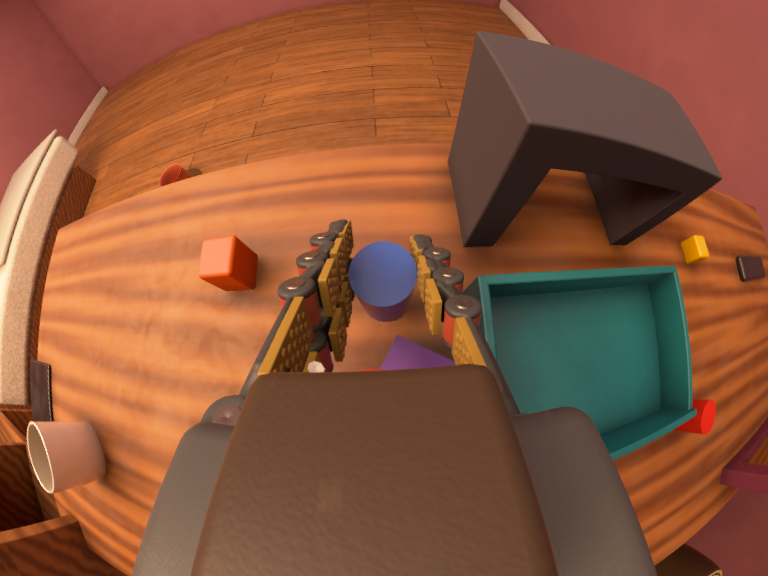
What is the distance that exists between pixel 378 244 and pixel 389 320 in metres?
0.06

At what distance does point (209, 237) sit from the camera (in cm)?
27.0

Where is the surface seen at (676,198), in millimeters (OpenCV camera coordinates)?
(248, -76, 146)

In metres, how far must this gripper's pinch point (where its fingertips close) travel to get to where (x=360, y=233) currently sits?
0.10

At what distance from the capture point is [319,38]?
1.64 metres

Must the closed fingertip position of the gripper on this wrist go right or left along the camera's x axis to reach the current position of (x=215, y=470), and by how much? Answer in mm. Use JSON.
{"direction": "left", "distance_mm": 30}

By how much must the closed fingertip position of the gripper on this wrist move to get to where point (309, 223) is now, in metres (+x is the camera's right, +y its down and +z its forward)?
(-0.071, -0.048, 0.099)

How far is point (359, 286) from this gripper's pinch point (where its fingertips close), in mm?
21

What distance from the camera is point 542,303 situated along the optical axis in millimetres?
229

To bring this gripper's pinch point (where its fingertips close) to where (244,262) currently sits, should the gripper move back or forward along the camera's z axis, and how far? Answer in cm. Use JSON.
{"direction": "forward", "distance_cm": 6.1}

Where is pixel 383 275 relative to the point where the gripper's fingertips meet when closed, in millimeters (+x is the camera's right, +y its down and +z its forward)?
(1, 7, -9)

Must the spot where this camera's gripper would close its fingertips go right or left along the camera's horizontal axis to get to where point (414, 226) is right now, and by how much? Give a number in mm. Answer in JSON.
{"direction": "right", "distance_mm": 29}

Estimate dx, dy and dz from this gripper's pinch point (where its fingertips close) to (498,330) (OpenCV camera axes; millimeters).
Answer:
(96, 49, 56)

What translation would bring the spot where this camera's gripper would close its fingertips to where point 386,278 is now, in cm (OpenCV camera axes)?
(0.2, 0.9, -0.9)

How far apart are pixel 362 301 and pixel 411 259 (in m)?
0.04

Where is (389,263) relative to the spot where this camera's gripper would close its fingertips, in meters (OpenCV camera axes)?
(0.004, 0.001, -0.007)

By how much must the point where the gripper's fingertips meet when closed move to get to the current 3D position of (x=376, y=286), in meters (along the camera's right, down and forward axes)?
(-0.003, 0.014, -0.010)

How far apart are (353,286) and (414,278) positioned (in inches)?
1.33

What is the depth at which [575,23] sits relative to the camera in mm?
1082

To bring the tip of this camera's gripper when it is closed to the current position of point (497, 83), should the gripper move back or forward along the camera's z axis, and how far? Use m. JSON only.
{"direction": "back", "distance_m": 0.041}
